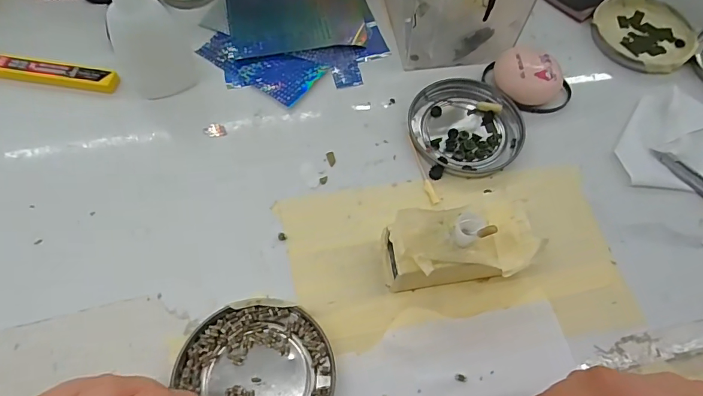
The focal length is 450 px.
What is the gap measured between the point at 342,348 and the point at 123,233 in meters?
0.150

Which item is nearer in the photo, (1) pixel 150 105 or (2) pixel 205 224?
(2) pixel 205 224

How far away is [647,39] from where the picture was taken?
35.6 cm

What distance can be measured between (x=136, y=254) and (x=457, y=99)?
0.774 ft

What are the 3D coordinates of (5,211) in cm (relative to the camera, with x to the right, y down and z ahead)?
(-20.8, 0.8, 28.1)

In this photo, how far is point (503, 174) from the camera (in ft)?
0.967

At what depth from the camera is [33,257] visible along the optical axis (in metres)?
0.269

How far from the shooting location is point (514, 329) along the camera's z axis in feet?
0.816

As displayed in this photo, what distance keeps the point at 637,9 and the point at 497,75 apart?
0.538 ft

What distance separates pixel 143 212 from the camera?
284 mm

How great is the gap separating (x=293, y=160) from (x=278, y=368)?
0.130m

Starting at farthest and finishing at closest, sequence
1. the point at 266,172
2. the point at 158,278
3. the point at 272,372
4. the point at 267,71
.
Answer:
the point at 267,71, the point at 266,172, the point at 158,278, the point at 272,372

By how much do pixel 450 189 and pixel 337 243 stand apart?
83 millimetres

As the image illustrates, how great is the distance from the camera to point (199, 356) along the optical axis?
23.7 cm

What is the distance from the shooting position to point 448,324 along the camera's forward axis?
0.247m

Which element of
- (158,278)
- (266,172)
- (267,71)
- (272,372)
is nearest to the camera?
(272,372)

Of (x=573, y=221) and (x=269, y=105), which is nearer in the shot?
(x=573, y=221)

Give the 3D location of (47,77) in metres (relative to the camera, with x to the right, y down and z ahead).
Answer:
(-0.211, -0.084, 0.321)

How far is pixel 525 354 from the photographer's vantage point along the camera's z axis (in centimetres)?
24.3

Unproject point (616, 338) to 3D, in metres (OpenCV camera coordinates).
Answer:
(0.151, 0.080, 0.246)

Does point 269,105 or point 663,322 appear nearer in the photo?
point 663,322

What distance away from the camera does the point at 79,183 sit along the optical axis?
291 mm

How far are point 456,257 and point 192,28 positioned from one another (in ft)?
0.892
